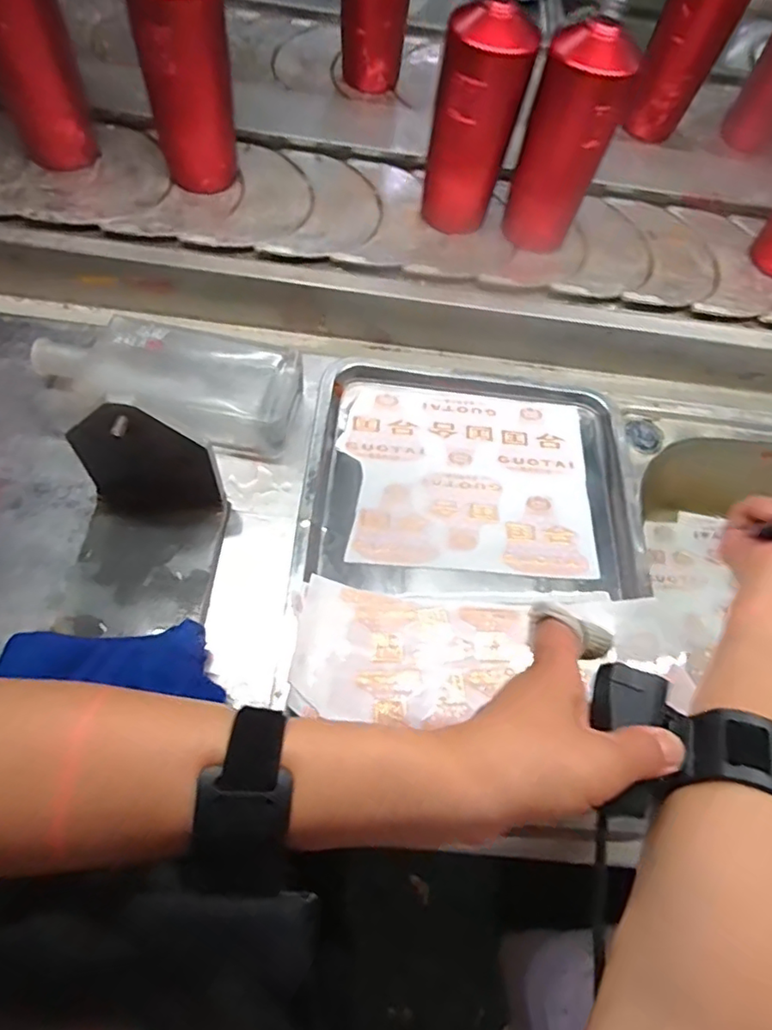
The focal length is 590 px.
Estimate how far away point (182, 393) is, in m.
0.493
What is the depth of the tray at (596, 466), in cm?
51.6
